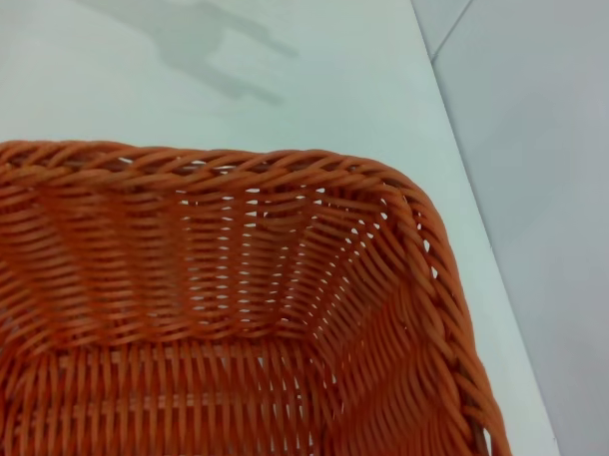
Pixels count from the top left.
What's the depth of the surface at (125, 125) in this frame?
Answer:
41.7 centimetres
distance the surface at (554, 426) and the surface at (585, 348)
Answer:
5.2 centimetres
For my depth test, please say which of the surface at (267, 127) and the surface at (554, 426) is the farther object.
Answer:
the surface at (267, 127)
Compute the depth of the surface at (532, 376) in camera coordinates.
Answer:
38.5 centimetres
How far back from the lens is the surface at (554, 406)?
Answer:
36.6 centimetres
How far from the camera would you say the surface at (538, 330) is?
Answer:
38.9 centimetres
